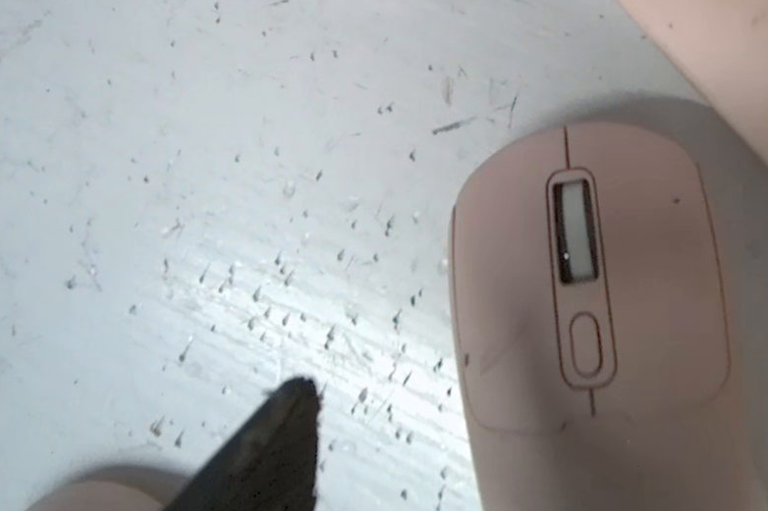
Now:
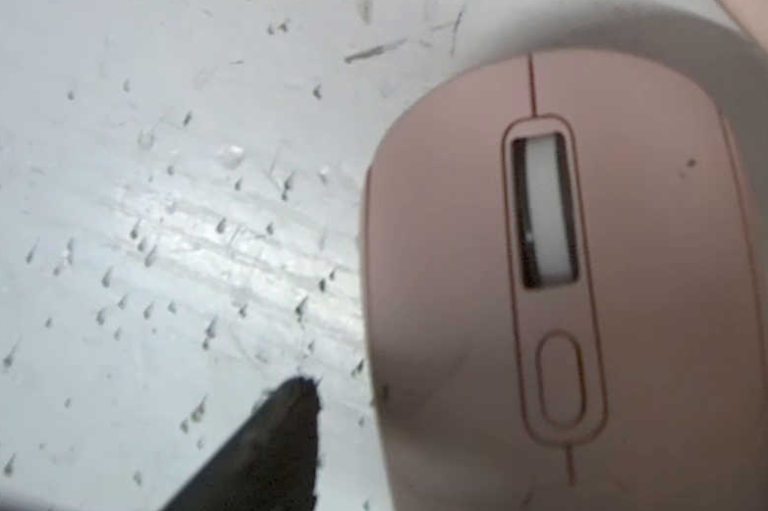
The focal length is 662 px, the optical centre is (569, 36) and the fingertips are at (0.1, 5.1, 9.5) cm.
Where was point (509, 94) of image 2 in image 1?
[550, 153]
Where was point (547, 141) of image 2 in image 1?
[577, 185]
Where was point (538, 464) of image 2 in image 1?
[570, 402]
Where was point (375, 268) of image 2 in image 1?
[458, 272]
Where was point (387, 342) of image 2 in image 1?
[468, 324]
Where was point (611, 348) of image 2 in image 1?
[620, 324]
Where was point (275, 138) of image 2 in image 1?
[381, 190]
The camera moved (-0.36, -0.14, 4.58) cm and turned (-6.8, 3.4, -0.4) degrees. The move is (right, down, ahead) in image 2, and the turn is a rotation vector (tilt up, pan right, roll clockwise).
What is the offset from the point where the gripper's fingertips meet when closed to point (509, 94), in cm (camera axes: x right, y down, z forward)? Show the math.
Same point in image 1: (550, 153)
Lens distortion: small, but non-square pixels can throw off triangulation
Depth ≈ 9.7 cm
Right of the camera = (x - centre x) * depth / focal length = (509 - 569) * 9.7 / 662 = -0.9 cm
Down from the camera = (y - centre y) * depth / focal length = (94 - 36) * 9.7 / 662 = 0.8 cm
Offset = (right, down, depth) - fingertips = (-0.9, 0.8, 9.7) - (0.1, 5.1, 9.5) = (-1.0, -4.3, 0.2) cm
Would the fingertips close on that exact spot? no
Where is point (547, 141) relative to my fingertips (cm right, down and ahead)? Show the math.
Same point in image 1: (577, 185)
Lens distortion: small, but non-square pixels can throw off triangulation
Depth ≈ 9.4 cm
Right of the camera = (x - centre x) * depth / focal length = (547 - 569) * 9.4 / 662 = -0.3 cm
Down from the camera = (y - centre y) * depth / focal length = (141 - 36) * 9.4 / 662 = 1.5 cm
Offset = (right, down, depth) - fingertips = (-0.3, 1.5, 9.4) - (0.1, 5.1, 9.5) = (-0.4, -3.6, -0.1) cm
Would the fingertips close on that exact spot? no
